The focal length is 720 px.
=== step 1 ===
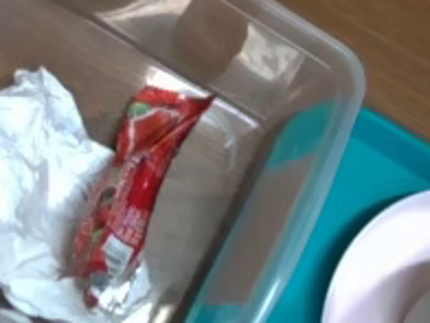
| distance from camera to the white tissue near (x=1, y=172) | 13 in. |
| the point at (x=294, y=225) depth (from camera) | 13 in. |
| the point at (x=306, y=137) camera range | 14 in. |
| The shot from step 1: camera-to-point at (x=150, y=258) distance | 15 in. |
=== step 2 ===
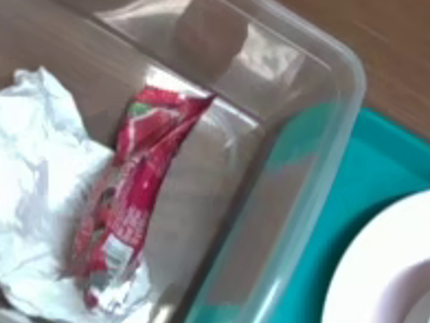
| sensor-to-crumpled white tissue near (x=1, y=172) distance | 13 in. |
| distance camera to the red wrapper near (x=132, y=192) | 14 in. |
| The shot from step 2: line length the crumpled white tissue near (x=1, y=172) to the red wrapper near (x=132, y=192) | 3 in. |
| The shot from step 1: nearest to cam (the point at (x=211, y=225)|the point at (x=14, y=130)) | The point at (x=14, y=130). |
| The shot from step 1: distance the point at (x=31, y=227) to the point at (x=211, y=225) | 4 in. |
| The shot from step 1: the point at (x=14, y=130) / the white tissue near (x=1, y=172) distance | 1 in. |
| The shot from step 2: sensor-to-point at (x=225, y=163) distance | 16 in. |
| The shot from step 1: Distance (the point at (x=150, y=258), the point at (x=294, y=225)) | 4 in. |
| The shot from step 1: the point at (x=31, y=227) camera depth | 13 in. |
